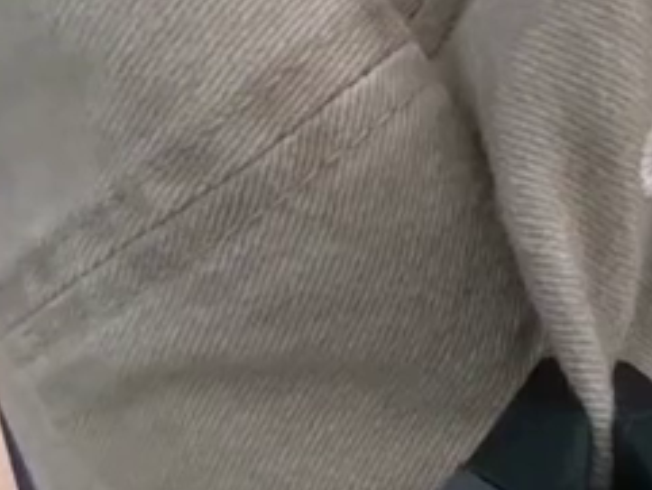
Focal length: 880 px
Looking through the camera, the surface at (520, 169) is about 0.103 metres away.
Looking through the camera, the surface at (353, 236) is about 0.118 metres away.
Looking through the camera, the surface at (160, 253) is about 0.125 metres away.
